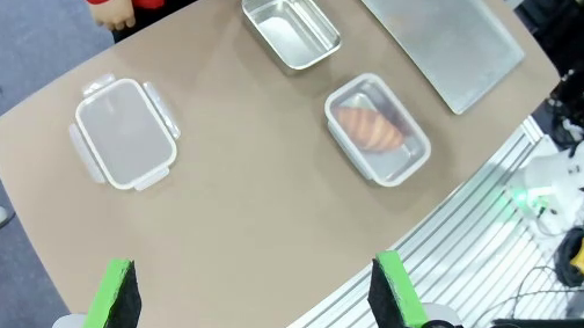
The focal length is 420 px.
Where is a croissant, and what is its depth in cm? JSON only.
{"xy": [369, 129], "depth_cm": 75.5}
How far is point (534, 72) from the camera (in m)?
0.855
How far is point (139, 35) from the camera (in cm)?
76.5
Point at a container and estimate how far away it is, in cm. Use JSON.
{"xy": [297, 34], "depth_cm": 80.1}
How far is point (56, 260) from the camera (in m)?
0.638
